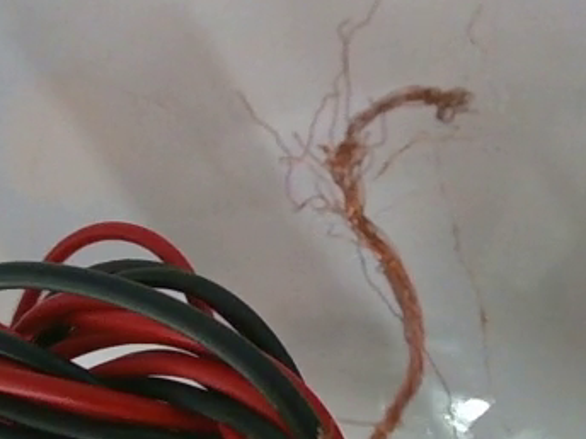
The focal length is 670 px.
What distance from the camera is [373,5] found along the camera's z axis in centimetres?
12.3

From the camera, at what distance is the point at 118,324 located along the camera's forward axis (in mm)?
101

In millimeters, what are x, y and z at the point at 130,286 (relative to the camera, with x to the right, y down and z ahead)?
(-22, 9, 91)

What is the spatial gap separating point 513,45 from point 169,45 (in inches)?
3.85

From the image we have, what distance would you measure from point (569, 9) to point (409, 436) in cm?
9.5

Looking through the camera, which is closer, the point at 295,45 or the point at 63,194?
the point at 295,45

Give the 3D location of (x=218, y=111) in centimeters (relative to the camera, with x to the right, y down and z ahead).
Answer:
(-1.8, -2.6, 16.7)

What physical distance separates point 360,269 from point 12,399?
7.4 cm

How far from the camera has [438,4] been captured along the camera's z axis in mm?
113

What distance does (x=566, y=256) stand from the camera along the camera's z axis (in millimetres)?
107

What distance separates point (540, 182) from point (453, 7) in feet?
0.104

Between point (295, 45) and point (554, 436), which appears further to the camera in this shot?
point (295, 45)

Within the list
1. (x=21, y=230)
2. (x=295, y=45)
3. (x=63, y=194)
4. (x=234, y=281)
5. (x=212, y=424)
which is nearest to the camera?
(x=212, y=424)

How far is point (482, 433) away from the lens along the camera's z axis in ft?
0.427

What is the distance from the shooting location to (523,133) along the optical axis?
107 mm

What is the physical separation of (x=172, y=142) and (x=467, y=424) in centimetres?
10.8

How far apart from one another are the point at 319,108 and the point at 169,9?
55mm

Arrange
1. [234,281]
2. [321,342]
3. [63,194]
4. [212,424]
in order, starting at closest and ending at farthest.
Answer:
[212,424], [321,342], [234,281], [63,194]

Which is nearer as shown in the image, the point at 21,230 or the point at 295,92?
the point at 295,92

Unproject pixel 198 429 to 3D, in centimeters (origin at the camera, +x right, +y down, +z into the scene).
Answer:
(-1.3, 2.9, 9.2)

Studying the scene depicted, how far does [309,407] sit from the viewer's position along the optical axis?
82mm

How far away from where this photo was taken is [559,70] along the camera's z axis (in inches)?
3.94

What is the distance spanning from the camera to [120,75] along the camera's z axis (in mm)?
199
